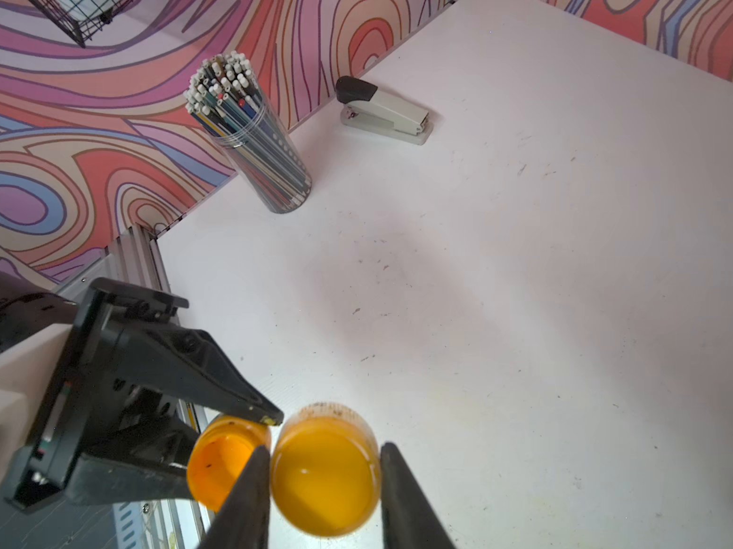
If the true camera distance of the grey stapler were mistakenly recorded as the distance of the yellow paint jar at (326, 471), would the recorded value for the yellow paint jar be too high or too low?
too high
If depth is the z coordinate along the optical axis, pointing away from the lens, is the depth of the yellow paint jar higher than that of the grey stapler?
no
